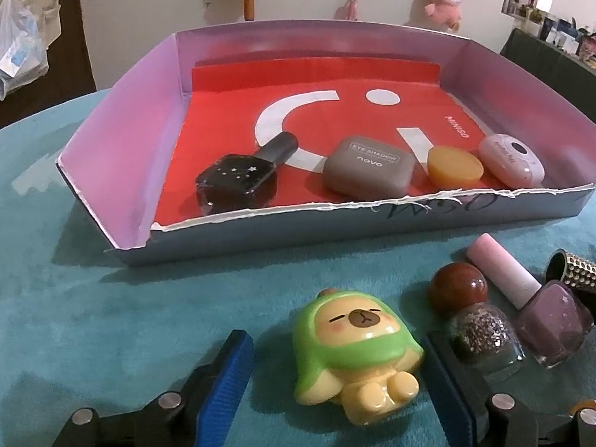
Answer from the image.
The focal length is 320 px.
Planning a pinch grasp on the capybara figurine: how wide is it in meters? 0.040
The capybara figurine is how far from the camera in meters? 0.090
